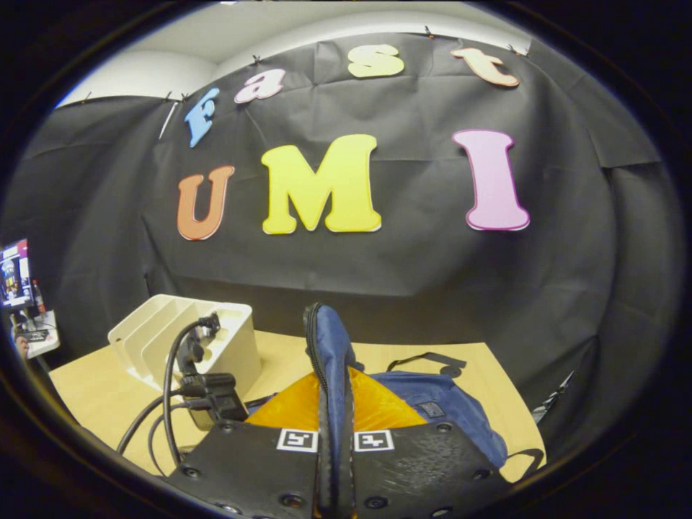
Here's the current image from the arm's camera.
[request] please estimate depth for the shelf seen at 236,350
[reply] 36.4cm.
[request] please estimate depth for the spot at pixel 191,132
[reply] 78.1cm.
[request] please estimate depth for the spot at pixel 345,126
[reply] 58.9cm.
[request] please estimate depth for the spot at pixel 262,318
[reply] 71.2cm.
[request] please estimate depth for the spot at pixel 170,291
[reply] 85.0cm.
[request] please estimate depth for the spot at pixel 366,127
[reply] 57.0cm.
